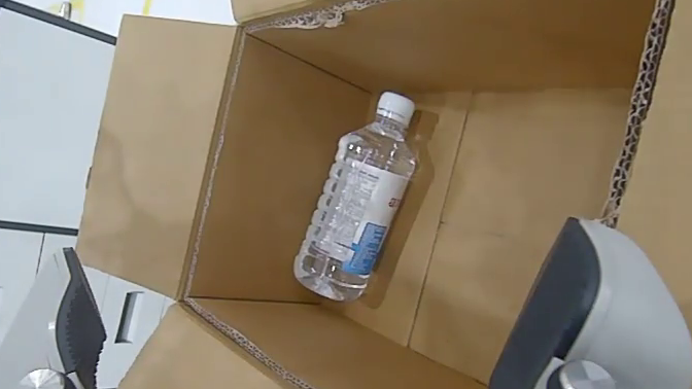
Q: Does the bottle @ (371, 173) fit in 3 cm of space side to side?
A: No.
Q: Let me know the length of the bottle @ (371, 173). Give it in cm.
A: 18.0 cm.
